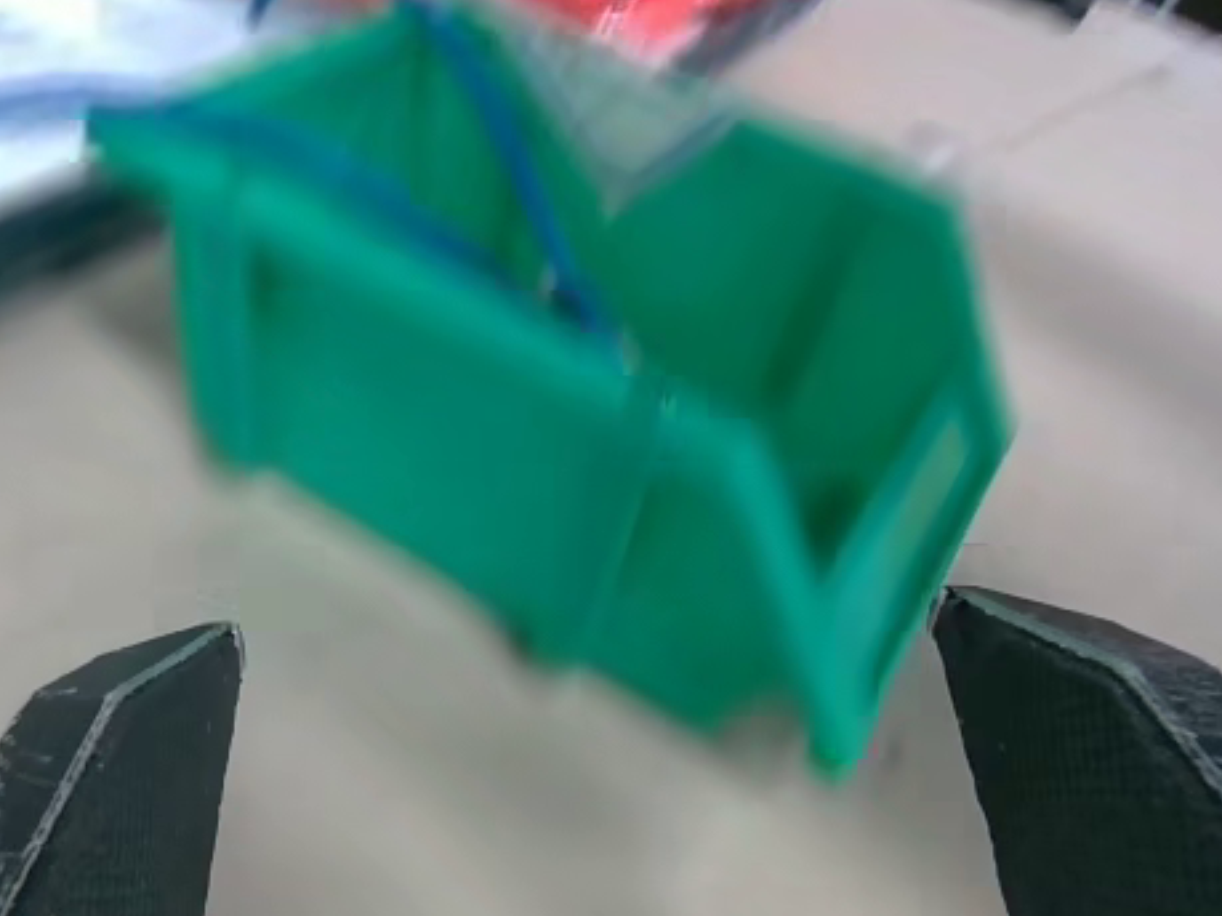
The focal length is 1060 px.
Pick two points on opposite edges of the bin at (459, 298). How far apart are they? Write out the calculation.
Actual size ≈ 19.2 cm
Endpoints: (91, 131), (966, 529)
Apparent size = √((966 - 91)² + (529 - 131)²) = 961 px
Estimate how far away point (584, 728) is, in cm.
21.2
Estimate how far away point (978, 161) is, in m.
0.428
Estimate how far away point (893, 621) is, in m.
0.200
